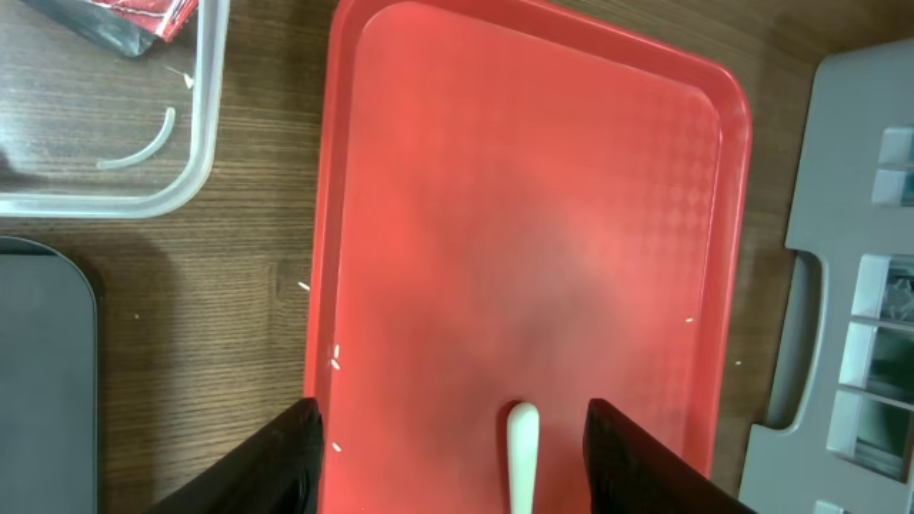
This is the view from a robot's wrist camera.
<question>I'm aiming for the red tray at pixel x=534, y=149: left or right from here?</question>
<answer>right</answer>
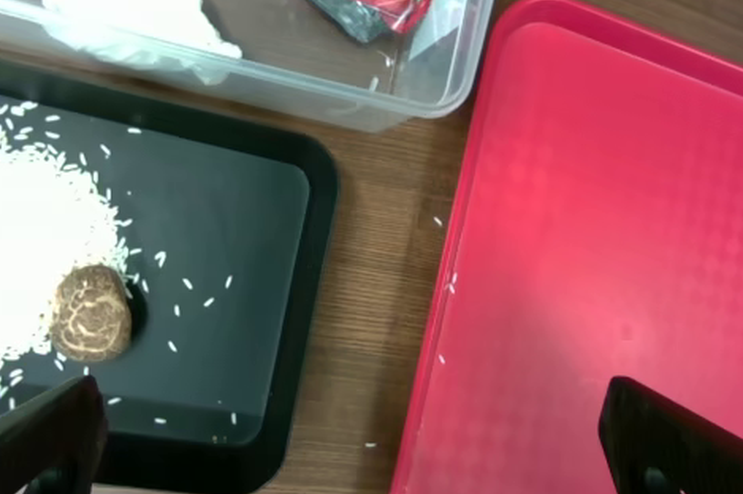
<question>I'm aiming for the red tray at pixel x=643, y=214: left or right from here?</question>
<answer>right</answer>
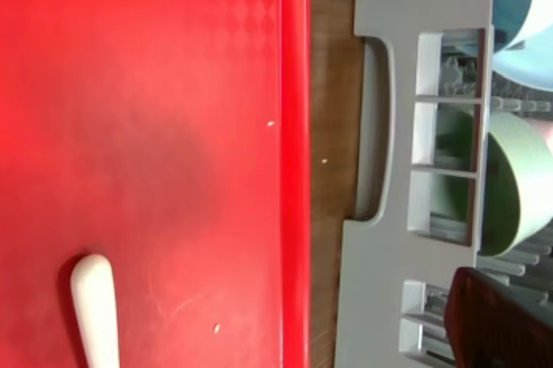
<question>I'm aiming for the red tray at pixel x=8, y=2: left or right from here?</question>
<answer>left</answer>
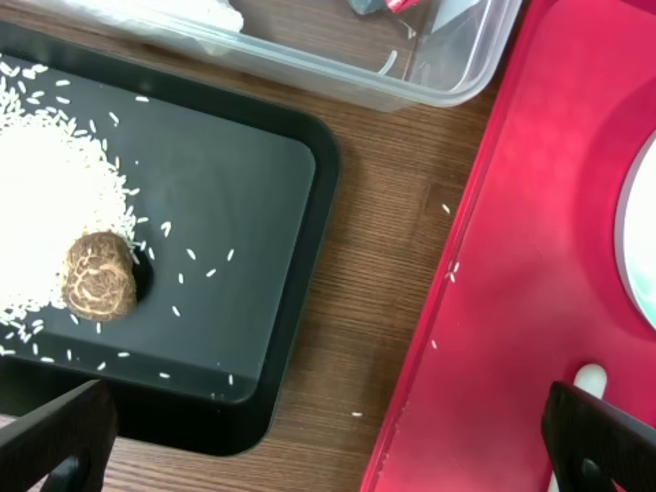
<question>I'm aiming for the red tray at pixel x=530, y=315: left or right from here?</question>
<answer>right</answer>
